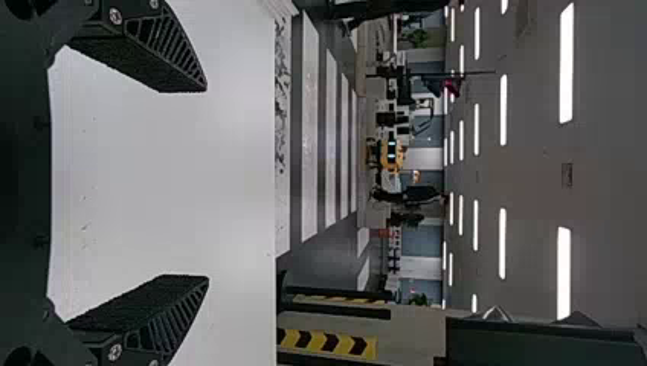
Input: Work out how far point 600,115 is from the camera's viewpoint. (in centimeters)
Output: About 297 cm.
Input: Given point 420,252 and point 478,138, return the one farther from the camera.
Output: Point 420,252.
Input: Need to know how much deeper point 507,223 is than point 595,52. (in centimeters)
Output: About 259 cm.
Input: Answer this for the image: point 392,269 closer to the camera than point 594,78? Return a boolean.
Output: False
